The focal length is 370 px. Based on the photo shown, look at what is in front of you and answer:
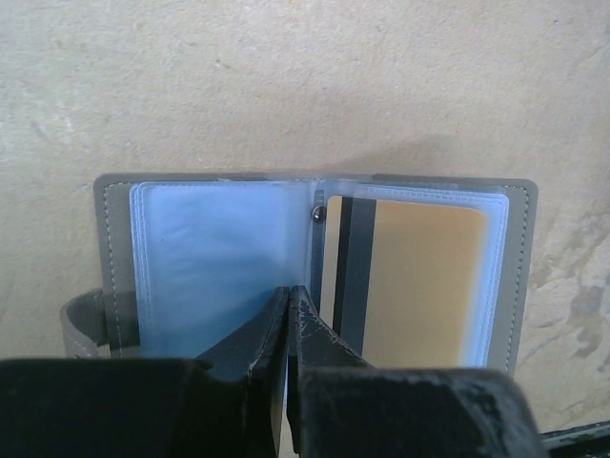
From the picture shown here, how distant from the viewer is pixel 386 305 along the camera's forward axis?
0.506 feet

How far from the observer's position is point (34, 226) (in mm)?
122

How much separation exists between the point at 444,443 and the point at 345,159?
0.422ft

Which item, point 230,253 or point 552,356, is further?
point 552,356

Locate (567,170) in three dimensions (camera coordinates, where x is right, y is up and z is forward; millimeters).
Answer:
(131, 31, 186)

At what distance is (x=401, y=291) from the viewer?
0.15 metres

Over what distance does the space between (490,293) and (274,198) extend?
3.73 inches

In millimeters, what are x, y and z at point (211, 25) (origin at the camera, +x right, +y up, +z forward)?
(-33, 70, 124)

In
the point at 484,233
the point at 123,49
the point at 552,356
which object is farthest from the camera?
the point at 552,356

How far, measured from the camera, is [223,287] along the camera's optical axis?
0.450 feet

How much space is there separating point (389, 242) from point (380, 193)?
2.0 centimetres

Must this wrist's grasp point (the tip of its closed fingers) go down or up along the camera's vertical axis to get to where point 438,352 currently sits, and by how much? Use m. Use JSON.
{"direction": "down", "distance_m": 0.026}

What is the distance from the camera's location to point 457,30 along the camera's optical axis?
151 millimetres

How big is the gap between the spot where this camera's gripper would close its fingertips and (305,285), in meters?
0.009

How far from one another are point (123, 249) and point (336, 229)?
0.08m

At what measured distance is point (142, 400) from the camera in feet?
0.10

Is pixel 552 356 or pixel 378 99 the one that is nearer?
pixel 378 99

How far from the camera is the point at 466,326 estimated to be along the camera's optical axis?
0.15 m

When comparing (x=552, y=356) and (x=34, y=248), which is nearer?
(x=34, y=248)

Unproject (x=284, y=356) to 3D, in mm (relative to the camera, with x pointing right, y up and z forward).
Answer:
(-5, -27, 80)

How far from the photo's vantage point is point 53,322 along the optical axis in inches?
5.12

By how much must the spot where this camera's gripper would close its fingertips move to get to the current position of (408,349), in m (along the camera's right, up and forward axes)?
(0.050, -0.025, 0.008)

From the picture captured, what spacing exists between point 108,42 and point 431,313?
152mm

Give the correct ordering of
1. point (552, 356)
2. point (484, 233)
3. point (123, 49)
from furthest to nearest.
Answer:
point (552, 356) → point (484, 233) → point (123, 49)

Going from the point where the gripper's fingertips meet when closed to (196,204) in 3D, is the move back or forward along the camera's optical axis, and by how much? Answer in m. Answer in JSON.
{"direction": "back", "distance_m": 0.022}

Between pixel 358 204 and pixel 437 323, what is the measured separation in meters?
0.06

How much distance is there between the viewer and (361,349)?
0.518 feet
